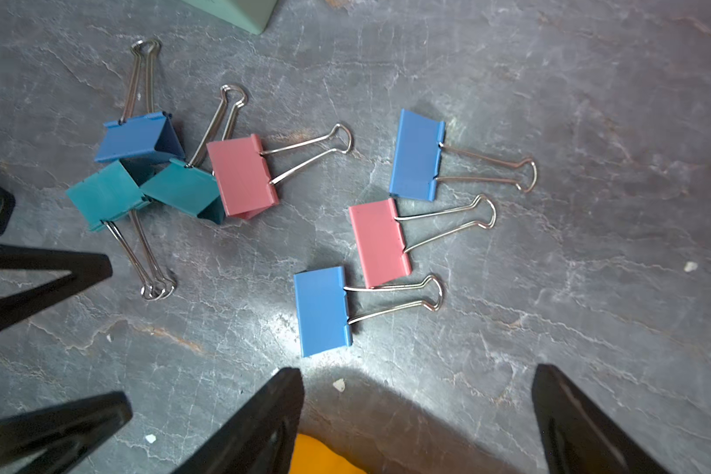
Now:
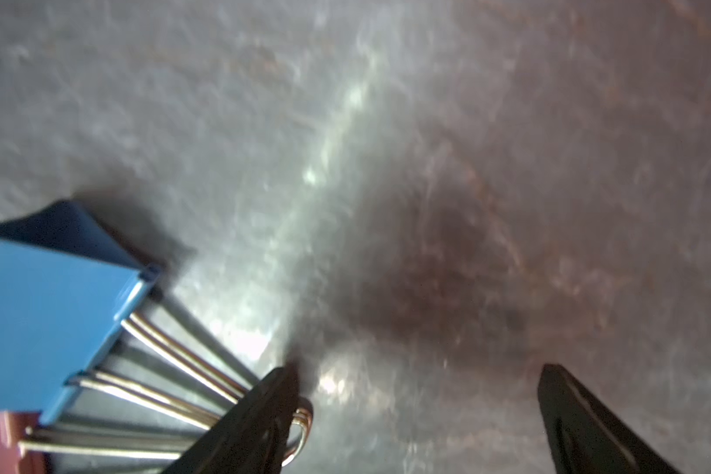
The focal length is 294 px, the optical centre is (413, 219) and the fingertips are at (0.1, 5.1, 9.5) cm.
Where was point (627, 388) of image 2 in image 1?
[710, 235]
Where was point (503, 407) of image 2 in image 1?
[626, 242]
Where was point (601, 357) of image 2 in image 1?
[688, 214]
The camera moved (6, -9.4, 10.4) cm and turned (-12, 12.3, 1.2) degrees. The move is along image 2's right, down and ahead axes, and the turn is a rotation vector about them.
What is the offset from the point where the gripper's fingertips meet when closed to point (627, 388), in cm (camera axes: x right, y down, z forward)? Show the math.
In image 1: (710, 235)
Lens distortion: small
Corrected for the turn = (710, 235) rotated by (12, -12.3, -1.2) degrees = (606, 171)
Disparity in y = 171 - 388 = -217 px
Pixels from centre = 171 - 219 = -48 px
Depth = (focal length × move down - pixels from centre × move ahead) / disparity = (294 × (-9.4) - (-48) × 10.4) / (-217) = (-2763.6 - (-499.2)) / (-217) = -2264.4 / (-217) = 10.4 cm
Right of the camera ≈ 7.6 cm
Down from the camera ≈ 5.6 cm
From the fingertips = (right, down, depth) - fingertips = (7.6, 5.6, 10.4) - (0.1, 5.1, 9.5) = (7.5, 0.5, 0.9) cm
Between the fingers? no
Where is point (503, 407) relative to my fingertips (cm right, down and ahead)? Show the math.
In image 1: (626, 242)
Lens distortion: small
Corrected for the turn = (626, 242) rotated by (12, -12.3, -1.2) degrees = (542, 177)
Disparity in y = 177 - 407 = -230 px
Pixels from centre = 177 - 219 = -42 px
Depth = (focal length × move down - pixels from centre × move ahead) / disparity = (294 × (-9.4) - (-42) × 10.4) / (-230) = (-2763.6 - (-436.8)) / (-230) = -2326.8 / (-230) = 10.1 cm
Right of the camera ≈ 3.1 cm
Down from the camera ≈ 6.0 cm
From the fingertips = (right, down, depth) - fingertips = (3.1, 6.0, 10.1) - (0.1, 5.1, 9.5) = (3.0, 0.9, 0.6) cm
Between the fingers? maybe
